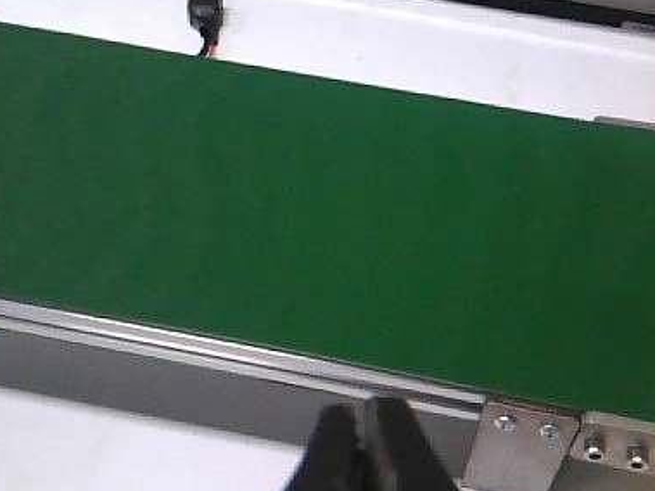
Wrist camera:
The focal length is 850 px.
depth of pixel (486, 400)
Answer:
Maybe 29.6 centimeters.
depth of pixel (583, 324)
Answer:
Maybe 31.3 centimeters.
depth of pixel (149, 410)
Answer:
Maybe 36.1 centimeters.
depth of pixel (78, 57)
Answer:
Maybe 40.2 centimeters.
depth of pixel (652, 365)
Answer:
Maybe 30.2 centimeters.
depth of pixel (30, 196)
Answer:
Maybe 34.9 centimeters.
